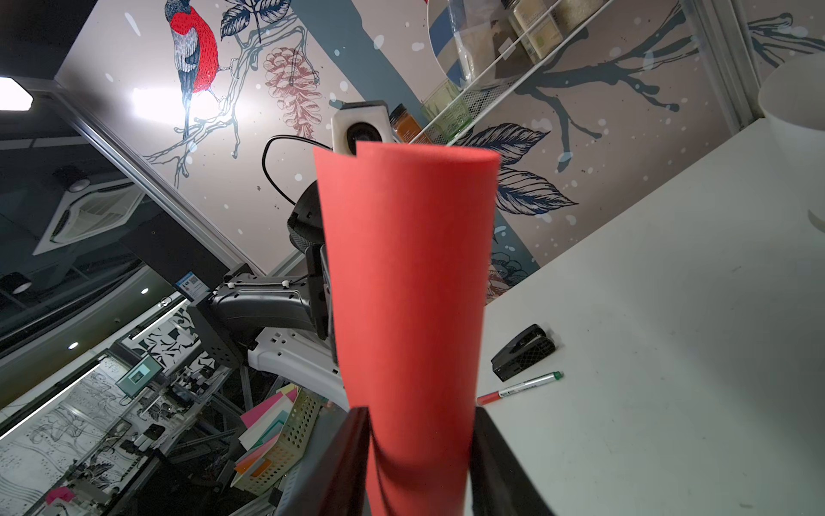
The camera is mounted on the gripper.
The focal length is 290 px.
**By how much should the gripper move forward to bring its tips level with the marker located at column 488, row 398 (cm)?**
About 27.0 cm.

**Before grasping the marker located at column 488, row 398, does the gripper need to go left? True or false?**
False.

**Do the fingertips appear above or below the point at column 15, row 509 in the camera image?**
Above.

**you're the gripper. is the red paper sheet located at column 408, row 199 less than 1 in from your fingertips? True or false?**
False.

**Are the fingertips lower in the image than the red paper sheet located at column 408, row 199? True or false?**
True.

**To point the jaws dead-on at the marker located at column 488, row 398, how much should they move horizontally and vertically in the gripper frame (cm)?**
12.1 cm right, then 32.7 cm down.

